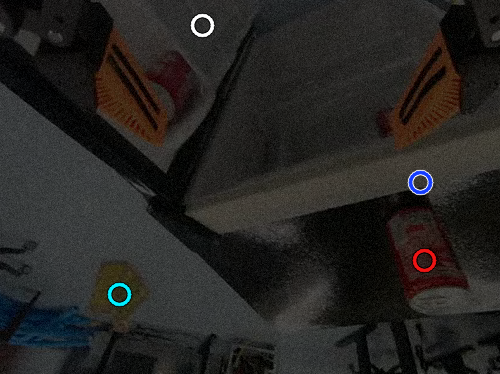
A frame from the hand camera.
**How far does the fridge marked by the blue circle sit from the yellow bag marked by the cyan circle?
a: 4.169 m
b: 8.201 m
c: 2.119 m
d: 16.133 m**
c

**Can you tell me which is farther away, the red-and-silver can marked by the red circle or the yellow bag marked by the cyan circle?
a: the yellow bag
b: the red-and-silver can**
a

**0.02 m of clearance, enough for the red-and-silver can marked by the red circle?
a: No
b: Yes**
a

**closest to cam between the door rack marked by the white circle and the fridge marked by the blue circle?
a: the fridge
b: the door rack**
a

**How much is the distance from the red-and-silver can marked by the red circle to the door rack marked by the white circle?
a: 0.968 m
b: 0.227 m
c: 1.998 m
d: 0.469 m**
d

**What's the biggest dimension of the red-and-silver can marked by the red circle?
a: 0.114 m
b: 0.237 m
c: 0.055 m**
a

